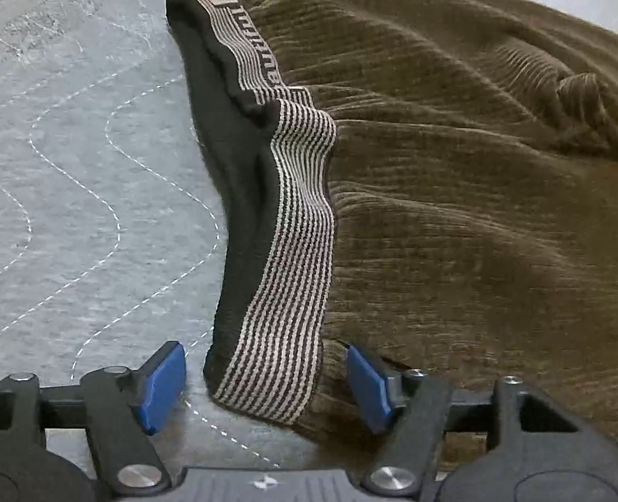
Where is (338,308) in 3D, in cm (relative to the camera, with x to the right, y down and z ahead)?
(1.1, 2.1, 16.0)

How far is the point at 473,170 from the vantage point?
0.204 m

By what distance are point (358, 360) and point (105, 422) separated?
7.0 cm

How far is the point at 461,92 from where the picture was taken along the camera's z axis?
22.7cm

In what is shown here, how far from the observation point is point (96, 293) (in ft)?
0.515

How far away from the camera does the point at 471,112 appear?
225 millimetres

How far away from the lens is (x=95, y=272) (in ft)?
0.526

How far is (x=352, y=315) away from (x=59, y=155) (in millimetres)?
153

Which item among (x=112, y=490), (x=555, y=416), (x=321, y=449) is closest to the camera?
(x=112, y=490)

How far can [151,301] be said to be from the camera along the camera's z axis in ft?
0.529

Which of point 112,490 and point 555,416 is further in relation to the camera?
point 555,416

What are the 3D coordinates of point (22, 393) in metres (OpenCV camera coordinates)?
(-0.063, 0.032, 0.077)

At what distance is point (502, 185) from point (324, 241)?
0.105 meters

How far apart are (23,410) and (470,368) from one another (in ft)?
0.508

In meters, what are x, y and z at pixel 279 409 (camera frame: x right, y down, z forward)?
(-0.010, 0.056, 0.146)

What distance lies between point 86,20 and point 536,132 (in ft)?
0.963

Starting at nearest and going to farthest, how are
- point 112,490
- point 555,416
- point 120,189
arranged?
point 112,490, point 555,416, point 120,189

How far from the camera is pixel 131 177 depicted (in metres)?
0.181

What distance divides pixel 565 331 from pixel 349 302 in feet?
0.375

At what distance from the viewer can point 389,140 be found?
20.0cm

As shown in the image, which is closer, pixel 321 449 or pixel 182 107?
pixel 321 449

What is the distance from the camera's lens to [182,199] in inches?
7.16

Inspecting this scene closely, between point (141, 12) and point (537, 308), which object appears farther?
point (141, 12)
